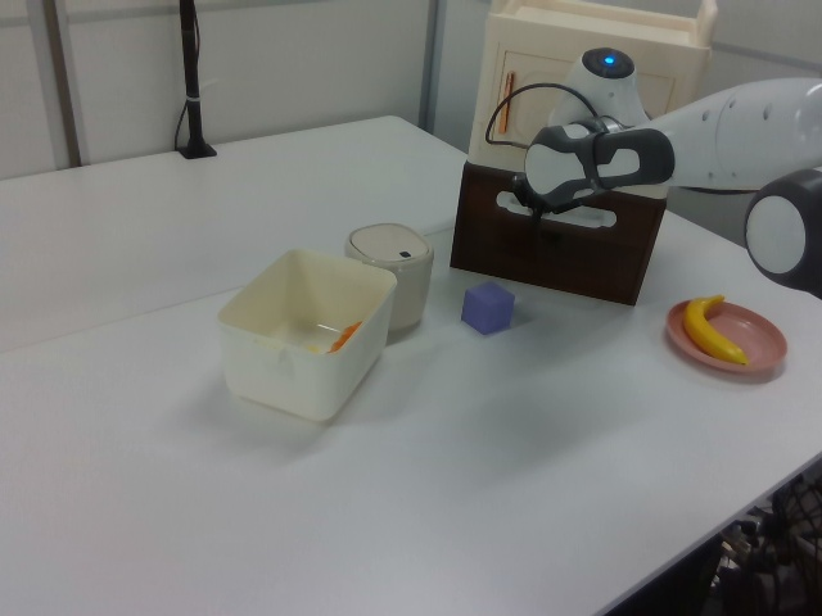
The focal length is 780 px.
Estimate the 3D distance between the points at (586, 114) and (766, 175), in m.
0.337
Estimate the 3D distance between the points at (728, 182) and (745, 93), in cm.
9.0
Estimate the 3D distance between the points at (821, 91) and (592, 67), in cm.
35.2
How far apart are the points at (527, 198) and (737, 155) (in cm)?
52.4
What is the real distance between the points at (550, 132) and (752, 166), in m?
0.293
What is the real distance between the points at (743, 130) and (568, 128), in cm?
27.8
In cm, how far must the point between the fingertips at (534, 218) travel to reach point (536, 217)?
0.7
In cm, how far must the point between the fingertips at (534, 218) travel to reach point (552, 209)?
4.9
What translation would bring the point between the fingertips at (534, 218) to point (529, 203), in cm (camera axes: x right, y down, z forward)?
-1.5, -2.0, -4.5
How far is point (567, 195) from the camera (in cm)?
99.0
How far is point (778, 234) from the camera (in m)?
0.656
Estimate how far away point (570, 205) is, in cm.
126.0
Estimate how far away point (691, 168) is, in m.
0.823
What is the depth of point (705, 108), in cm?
80.8
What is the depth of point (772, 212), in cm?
66.3
